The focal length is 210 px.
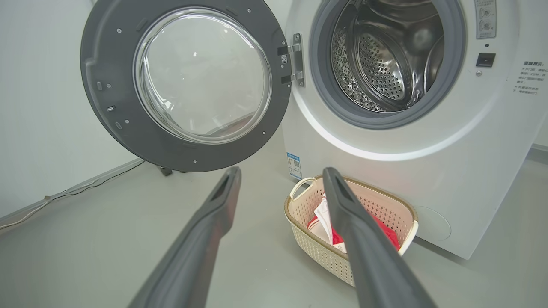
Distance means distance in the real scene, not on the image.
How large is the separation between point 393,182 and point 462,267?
0.26 m

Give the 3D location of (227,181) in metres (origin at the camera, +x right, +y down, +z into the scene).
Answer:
(-0.021, 0.005, 0.101)

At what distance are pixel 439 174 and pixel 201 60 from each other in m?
0.55

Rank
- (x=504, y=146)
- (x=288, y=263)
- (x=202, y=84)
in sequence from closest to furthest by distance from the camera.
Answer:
1. (x=504, y=146)
2. (x=202, y=84)
3. (x=288, y=263)

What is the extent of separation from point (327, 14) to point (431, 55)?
34.9cm

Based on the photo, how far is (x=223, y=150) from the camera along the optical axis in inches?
21.30

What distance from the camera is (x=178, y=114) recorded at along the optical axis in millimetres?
441

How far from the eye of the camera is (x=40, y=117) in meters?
0.83

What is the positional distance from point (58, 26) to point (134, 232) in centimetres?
85.5

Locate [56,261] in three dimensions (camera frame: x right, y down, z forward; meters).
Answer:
(-0.736, 0.311, 0.681)

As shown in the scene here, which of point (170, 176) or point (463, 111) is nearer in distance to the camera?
point (463, 111)

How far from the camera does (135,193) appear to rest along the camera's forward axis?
983mm

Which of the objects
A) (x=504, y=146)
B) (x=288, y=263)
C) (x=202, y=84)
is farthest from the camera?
(x=288, y=263)

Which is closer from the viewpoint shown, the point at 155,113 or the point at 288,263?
the point at 155,113

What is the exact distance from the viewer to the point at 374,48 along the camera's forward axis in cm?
60.9

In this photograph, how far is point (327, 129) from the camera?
60.4 centimetres

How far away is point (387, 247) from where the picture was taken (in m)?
0.07

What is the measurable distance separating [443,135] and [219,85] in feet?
1.56

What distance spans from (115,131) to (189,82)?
0.576ft

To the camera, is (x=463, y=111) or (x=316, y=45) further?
(x=316, y=45)

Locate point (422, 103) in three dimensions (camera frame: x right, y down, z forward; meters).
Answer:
(0.293, -0.131, 0.399)

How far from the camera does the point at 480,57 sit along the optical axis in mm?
309

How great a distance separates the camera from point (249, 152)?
1.913 feet
